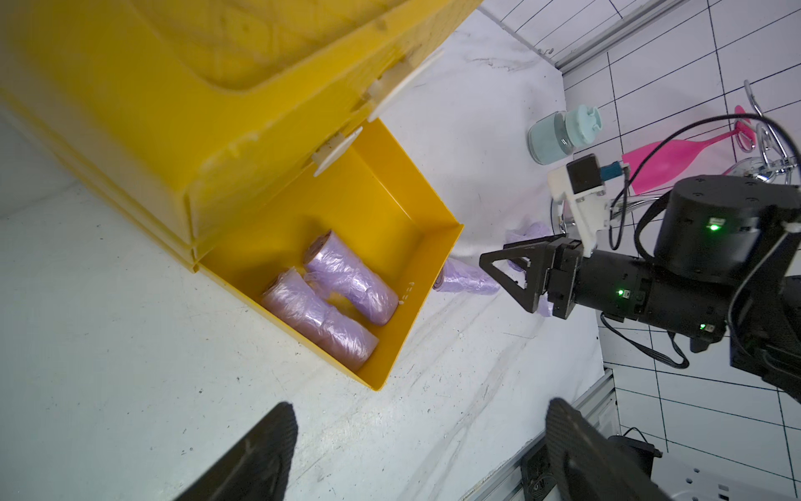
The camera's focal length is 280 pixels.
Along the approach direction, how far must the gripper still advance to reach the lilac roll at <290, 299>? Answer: 12.0 centimeters
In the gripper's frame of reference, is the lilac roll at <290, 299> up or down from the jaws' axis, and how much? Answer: Down by 4.5 centimeters
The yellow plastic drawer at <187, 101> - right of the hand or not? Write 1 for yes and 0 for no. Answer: 0
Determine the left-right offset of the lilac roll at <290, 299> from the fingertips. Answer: Left by 9.7 centimeters
